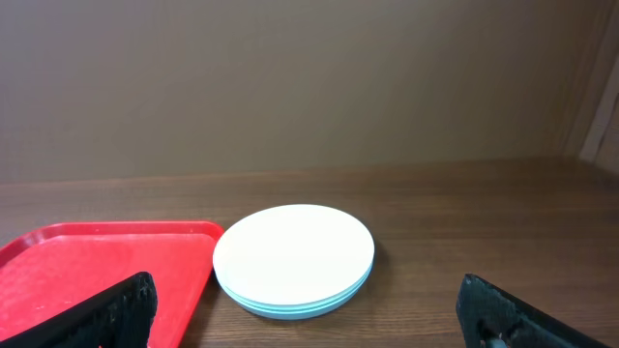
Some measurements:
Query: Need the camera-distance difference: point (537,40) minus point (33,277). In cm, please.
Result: 15.6
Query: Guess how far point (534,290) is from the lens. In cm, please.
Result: 31.8
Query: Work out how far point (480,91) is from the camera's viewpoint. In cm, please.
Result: 56.4
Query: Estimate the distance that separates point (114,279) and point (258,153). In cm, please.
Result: 32.9
